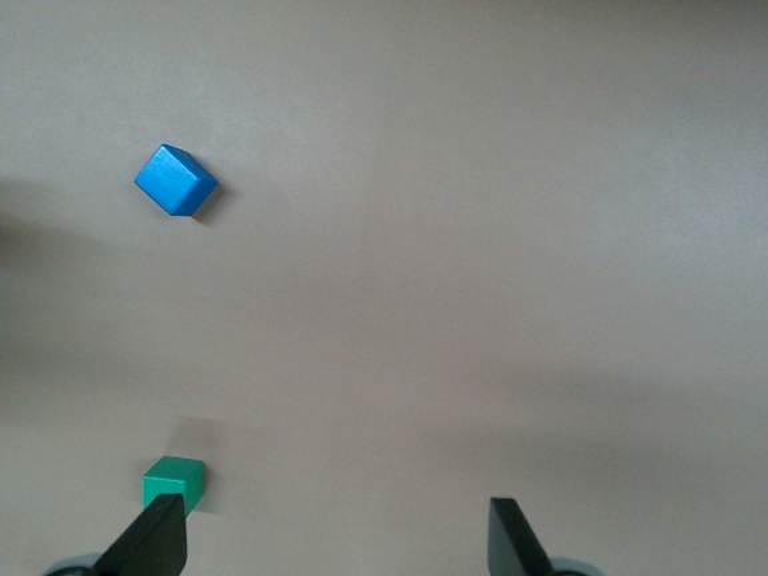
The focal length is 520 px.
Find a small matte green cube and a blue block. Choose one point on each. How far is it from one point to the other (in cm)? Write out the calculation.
Small matte green cube: pixel (174, 474), depth ~ 57.1 cm
Blue block: pixel (174, 179), depth ~ 49.7 cm
Difference in the image plane ~ 30.8 cm
Depth difference = 57.1 - 49.7 = 7.4 cm
Total distance = sqrt(difference in the image plane**2 + depth difference**2) = sqrt(30.8**2 + 7.4**2) = 31.7 cm
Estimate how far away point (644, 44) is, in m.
0.500
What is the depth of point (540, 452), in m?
0.584
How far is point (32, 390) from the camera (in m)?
0.599
